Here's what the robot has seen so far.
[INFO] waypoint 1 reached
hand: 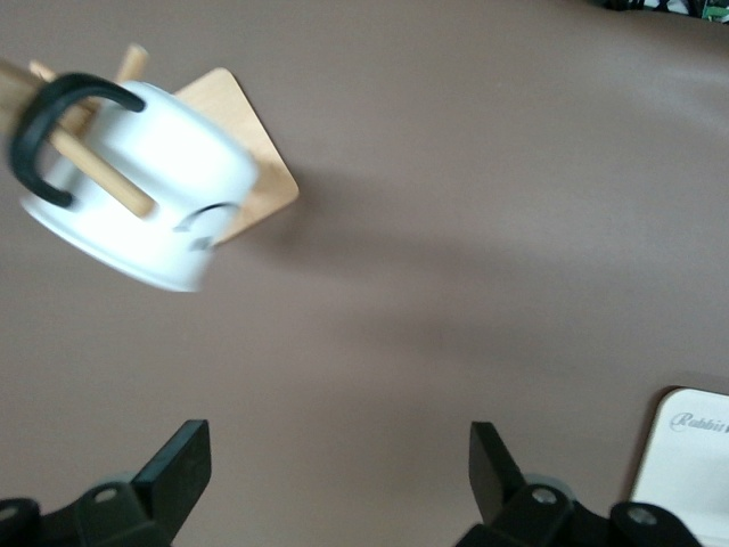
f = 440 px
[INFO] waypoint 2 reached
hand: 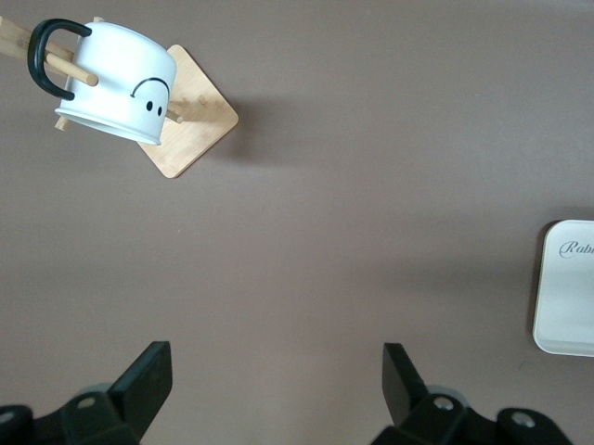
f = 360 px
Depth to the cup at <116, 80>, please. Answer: Its depth is about 12.3 inches.
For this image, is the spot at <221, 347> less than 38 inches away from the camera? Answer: Yes
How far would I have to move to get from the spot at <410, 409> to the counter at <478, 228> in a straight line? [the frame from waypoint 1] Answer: Somewhere around 9.4 inches.
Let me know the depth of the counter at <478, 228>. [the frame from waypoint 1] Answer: Maybe 20.7 inches.
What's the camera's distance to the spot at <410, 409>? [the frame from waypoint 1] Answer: The depth is 21.7 inches.
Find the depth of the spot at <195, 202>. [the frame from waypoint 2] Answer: I'd say 24.2 inches.
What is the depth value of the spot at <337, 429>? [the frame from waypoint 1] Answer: It's roughly 21.6 inches from the lens.
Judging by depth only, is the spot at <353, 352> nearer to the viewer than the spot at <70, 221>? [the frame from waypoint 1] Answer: No
